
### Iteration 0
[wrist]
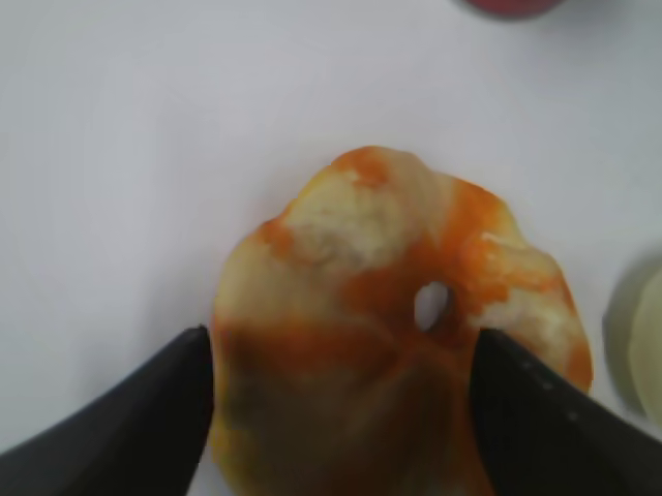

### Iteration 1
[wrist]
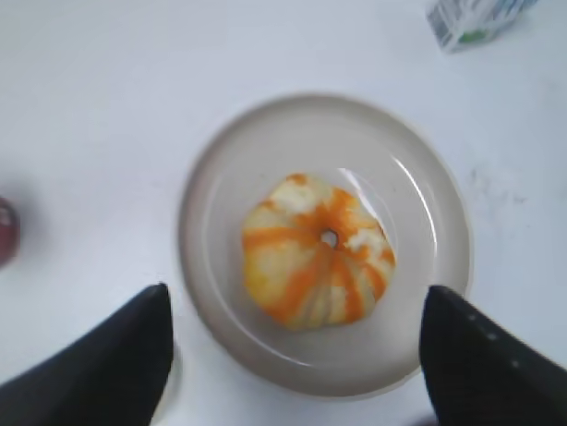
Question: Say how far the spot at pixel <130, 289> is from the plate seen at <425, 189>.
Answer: Roughly 244 millimetres in a straight line.

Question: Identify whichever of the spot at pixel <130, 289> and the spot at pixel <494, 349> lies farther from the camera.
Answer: the spot at pixel <130, 289>

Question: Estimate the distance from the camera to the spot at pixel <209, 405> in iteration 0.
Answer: I'd say 116 millimetres.

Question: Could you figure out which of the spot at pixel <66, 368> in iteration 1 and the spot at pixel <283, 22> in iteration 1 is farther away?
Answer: My answer is the spot at pixel <283, 22> in iteration 1.

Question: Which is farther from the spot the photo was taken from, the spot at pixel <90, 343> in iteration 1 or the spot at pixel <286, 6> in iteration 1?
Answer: It would be the spot at pixel <286, 6> in iteration 1.

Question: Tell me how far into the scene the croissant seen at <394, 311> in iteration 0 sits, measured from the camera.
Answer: 124 millimetres.

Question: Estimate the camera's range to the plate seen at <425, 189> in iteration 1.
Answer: The camera is 373 millimetres from the plate seen at <425, 189> in iteration 1.

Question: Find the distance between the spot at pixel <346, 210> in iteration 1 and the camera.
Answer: That's 339 millimetres.

